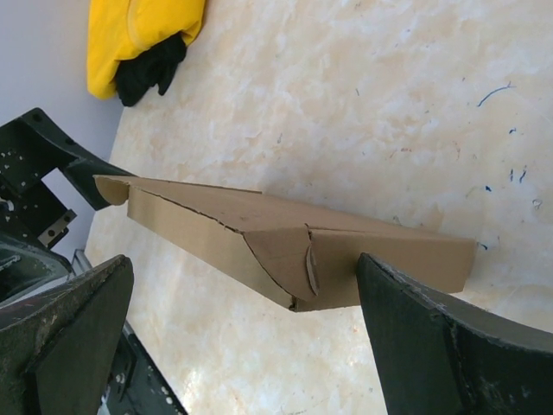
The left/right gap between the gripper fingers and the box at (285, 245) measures 1.6 cm right.
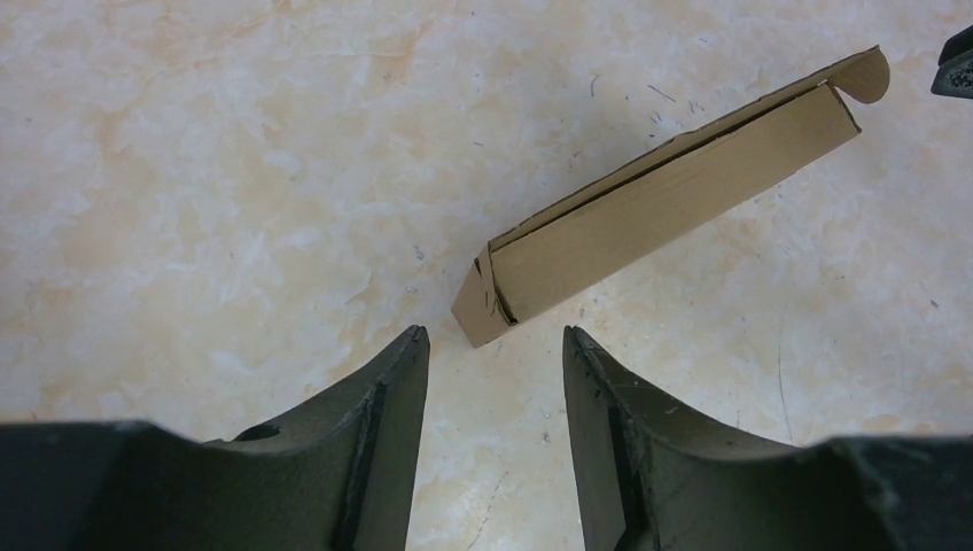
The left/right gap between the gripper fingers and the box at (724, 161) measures 10.2 cm right.
